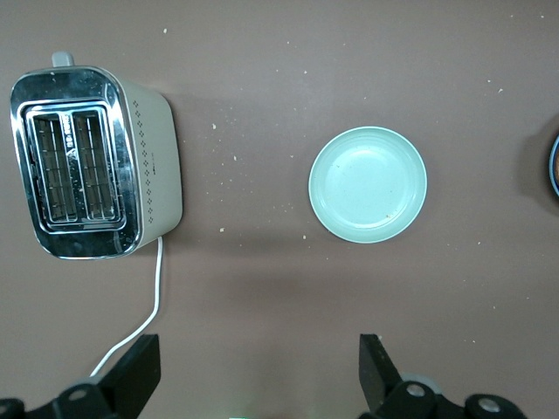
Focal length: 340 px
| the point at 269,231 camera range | 61.6 cm |
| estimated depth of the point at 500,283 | 60.8 cm |
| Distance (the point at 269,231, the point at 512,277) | 44.6 cm |
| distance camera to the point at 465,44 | 54.4 cm |
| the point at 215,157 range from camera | 59.8 cm |
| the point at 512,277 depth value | 60.5 cm |
